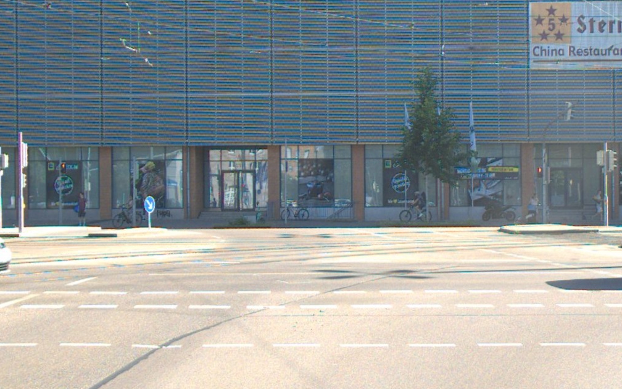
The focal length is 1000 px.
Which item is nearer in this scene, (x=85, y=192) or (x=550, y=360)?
(x=550, y=360)

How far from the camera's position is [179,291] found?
1497 cm

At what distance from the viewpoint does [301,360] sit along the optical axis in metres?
9.23

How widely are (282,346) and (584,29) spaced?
55051mm

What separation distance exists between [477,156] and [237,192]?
18364 mm

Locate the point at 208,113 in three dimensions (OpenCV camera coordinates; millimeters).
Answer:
(-6395, -4891, 63831)

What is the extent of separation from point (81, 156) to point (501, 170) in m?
26.8

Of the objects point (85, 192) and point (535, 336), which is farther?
point (85, 192)

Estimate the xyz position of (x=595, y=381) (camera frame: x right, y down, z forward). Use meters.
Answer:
(2.38, 1.49, 8.15)

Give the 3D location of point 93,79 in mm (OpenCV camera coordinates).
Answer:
(-13640, -6900, 64568)

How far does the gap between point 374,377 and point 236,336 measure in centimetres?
248

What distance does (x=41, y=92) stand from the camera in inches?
2557

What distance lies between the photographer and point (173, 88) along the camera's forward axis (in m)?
64.1

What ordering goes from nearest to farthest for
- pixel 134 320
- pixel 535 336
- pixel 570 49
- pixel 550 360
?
1. pixel 550 360
2. pixel 535 336
3. pixel 134 320
4. pixel 570 49

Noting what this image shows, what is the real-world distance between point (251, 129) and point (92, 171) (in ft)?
34.8

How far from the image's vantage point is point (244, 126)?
63.4 metres

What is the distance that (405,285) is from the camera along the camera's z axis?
1560 centimetres

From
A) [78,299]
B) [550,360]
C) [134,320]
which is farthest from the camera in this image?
[78,299]

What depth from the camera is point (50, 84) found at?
65204 mm

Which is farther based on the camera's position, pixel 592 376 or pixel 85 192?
pixel 85 192

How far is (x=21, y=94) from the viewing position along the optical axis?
214ft

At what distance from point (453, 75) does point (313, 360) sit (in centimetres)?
5433

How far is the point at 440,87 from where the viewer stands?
62.0 m
